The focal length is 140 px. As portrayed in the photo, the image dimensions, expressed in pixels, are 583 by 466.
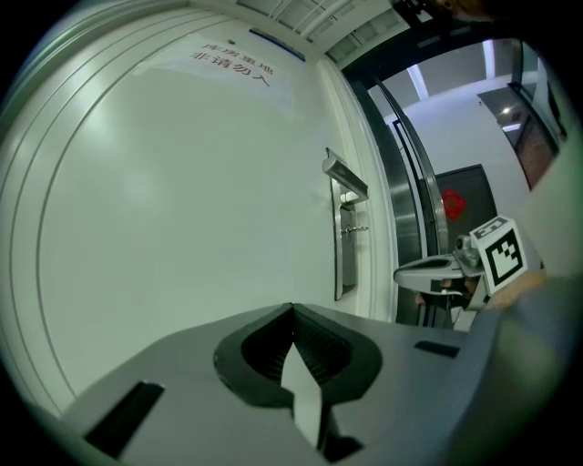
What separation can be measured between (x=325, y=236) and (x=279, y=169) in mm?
140

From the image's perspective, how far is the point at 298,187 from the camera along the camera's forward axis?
0.223 meters

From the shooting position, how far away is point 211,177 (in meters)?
0.143

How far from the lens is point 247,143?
0.175 meters

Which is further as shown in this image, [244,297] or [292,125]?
[292,125]

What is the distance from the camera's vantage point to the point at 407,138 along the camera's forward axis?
41.70 inches

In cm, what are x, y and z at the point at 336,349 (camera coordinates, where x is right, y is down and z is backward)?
(2.3, 6.1, -5.7)

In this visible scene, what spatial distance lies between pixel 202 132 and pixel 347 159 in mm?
352

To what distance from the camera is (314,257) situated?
0.223m

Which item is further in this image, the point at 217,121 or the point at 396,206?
the point at 396,206

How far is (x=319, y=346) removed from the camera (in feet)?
0.227

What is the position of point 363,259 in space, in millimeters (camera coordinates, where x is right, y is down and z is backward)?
(166, 62, -297)

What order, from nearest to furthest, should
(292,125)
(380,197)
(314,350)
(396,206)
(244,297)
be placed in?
(314,350) < (244,297) < (292,125) < (380,197) < (396,206)

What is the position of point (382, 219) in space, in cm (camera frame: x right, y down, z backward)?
(23.7, -3.6, -32.7)

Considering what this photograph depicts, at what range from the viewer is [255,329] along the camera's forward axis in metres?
0.066

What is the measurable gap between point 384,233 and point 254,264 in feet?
1.091

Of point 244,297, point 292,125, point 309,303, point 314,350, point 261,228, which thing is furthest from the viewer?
point 292,125

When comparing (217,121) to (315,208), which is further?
(315,208)

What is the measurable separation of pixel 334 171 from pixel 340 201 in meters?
0.106

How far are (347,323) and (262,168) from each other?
20.3cm

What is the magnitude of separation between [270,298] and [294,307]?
0.080 m

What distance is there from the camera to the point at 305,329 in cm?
8.3

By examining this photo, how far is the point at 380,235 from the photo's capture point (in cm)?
31.7
